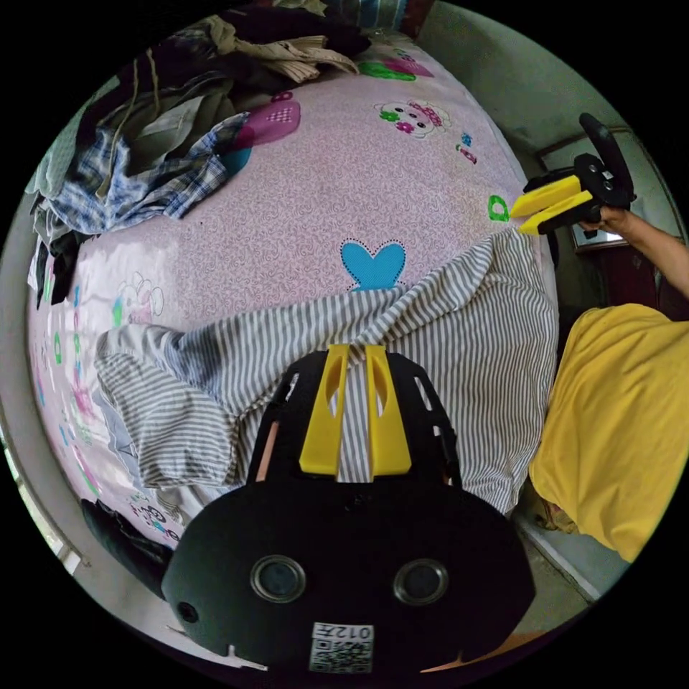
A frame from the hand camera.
Work out how far the point at column 480, row 471 is from the point at column 420, row 239. Give it in cm. Answer in a sentence.
Answer: The point at column 480, row 471 and the point at column 420, row 239 sit about 37.5 cm from each other.
Need depth of the point at column 251, row 225 from the camera. Give it in cm. Answer in a sentence.
Answer: Relative to the camera, the point at column 251, row 225 sits at a depth of 22.0 cm.
Would you say the point at column 480, row 471 sits under 10 cm away from the camera? Reply YES or NO.
Answer: NO
Please identify which of the point at column 518, row 416 and the point at column 334, row 326 is nearest the camera. Answer in a sentence.
Answer: From the camera's viewpoint, the closer of the point at column 518, row 416 and the point at column 334, row 326 is the point at column 334, row 326.
So how far is the point at column 361, row 235 from the point at column 334, row 326 (cm)? Answer in a sentence.
Answer: The vector from the point at column 361, row 235 to the point at column 334, row 326 has a length of 12.6 cm.
what is distance of the point at column 361, row 235 to the camera
Give it in cm. Answer in a sentence.
Answer: Relative to the camera, the point at column 361, row 235 sits at a depth of 23.4 cm.
